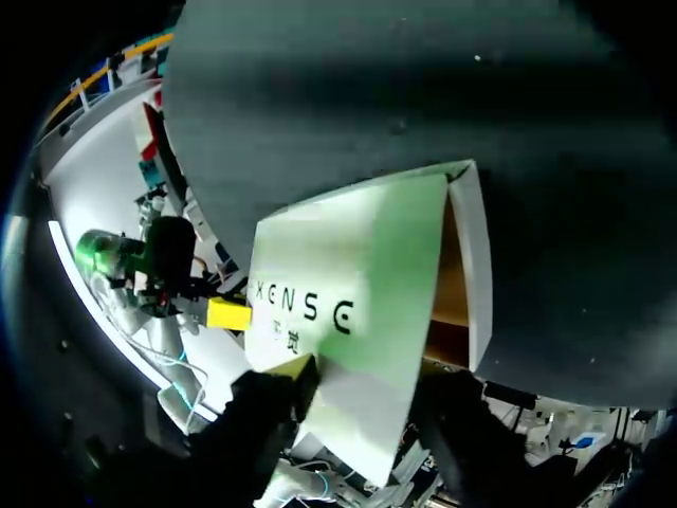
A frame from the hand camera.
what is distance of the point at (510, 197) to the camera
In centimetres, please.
It's 9.0 centimetres away.
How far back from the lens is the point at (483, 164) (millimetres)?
The camera is 89 millimetres from the point at (483, 164).
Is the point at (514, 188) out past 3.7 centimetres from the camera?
yes
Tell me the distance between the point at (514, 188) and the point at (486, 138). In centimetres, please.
The distance is about 2.9 centimetres.
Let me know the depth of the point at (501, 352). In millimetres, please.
The depth is 159 millimetres.
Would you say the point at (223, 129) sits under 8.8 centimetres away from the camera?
no
